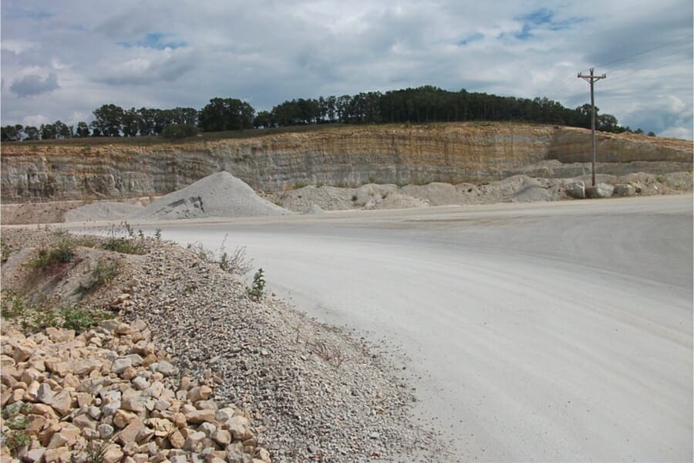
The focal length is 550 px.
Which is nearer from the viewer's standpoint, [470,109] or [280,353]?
[280,353]

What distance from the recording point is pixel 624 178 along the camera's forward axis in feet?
140

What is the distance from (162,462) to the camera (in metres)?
4.61

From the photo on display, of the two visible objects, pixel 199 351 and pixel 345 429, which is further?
pixel 199 351

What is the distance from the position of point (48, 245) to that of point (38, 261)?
159 cm

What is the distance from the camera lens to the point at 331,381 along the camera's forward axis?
581 cm

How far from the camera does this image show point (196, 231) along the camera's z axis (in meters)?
20.6

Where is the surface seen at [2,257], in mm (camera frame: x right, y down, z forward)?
(-7235, 543, 11656)

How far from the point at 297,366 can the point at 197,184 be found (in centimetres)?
3055

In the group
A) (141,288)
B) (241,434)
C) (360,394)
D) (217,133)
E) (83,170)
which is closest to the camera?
(241,434)

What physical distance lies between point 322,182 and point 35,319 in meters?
45.5

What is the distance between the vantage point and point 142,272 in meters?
8.53

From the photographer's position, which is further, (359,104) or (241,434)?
(359,104)

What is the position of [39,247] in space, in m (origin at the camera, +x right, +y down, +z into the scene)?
(-6.34, 0.33, 11.45)

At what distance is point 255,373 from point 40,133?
74.2m

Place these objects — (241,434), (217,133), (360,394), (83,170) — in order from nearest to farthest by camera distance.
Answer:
(241,434)
(360,394)
(83,170)
(217,133)

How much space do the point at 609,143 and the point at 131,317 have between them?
50.7 meters

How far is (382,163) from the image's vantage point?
53.5m

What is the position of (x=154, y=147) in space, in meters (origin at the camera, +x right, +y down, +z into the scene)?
(-18.68, -8.13, 53.88)

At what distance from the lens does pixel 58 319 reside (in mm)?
7414

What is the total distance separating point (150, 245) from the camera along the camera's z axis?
10.4 meters

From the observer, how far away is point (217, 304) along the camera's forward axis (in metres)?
7.00

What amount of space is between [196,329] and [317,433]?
89.5 inches
